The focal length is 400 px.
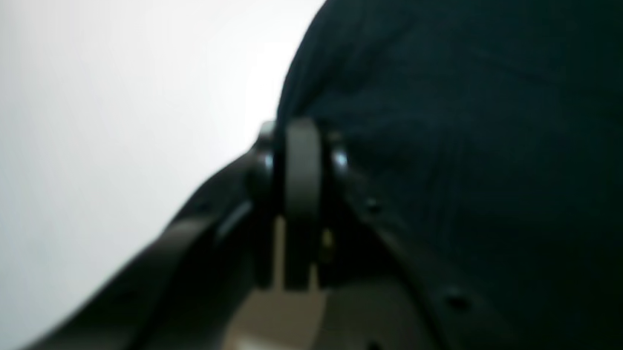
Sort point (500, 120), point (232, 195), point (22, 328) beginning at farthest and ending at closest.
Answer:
point (500, 120) → point (22, 328) → point (232, 195)

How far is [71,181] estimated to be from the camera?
0.559ft

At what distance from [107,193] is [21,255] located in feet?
0.133

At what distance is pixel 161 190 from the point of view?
174 mm

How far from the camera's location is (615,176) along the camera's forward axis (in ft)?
0.666

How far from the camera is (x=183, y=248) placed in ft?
0.237

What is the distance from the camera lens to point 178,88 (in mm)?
192

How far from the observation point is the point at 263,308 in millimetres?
161

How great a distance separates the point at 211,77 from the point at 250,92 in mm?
21

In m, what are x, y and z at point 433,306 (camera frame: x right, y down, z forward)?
(0.018, 0.020, 0.062)

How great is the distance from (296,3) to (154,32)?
77 millimetres

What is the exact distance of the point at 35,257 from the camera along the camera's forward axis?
15.8cm

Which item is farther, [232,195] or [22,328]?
[22,328]

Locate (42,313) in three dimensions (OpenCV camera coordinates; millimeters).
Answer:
(-105, 54, 151)

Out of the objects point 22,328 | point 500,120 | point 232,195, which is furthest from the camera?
point 500,120

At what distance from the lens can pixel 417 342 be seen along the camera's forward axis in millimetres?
63

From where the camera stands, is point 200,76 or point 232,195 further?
point 200,76

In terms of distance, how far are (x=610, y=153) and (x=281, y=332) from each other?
0.183m

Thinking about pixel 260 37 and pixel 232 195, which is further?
pixel 260 37

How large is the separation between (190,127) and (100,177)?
0.148ft

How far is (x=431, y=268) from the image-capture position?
7.2cm

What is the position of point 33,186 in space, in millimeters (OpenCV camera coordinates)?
(-120, 5, 167)
